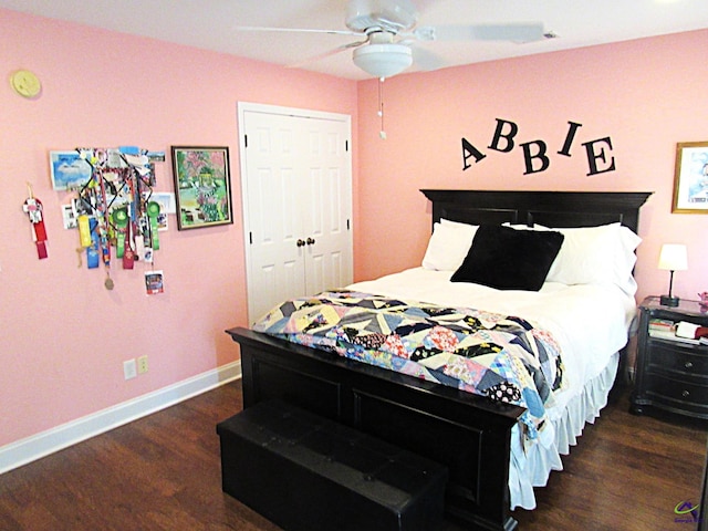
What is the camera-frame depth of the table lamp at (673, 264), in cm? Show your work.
Opposite edges: (673, 243), (673, 306)
Real size across the view ≈ 39.1 cm
Size in the image = 306 − 243 = 63 px
Focal length ≈ 520 px
Distance from the camera = focal length × real size ÷ size in the image = 520 × 39.1 ÷ 63 = 322.7 cm
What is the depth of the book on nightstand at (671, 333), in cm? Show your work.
Opposite edges: (648, 332), (701, 340)
Real size across the view ≈ 32.5 cm
Size in the image = √((701 − 648)² + (340 − 332)²) = 54 px
Distance from the camera = focal length × real size ÷ size in the image = 520 × 32.5 ÷ 54 = 313.0 cm
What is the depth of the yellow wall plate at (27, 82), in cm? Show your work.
Opposite edges: (9, 84), (41, 84)
Real size across the view ≈ 16.5 cm
Size in the image = 41 − 9 = 32 px
Distance from the camera = focal length × real size ÷ size in the image = 520 × 16.5 ÷ 32 = 268.1 cm
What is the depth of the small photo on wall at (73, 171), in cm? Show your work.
Opposite edges: (50, 170), (92, 170)
Real size across the view ≈ 23.4 cm
Size in the image = 92 − 50 = 42 px
Distance from the camera = focal length × real size ÷ size in the image = 520 × 23.4 ÷ 42 = 289.7 cm
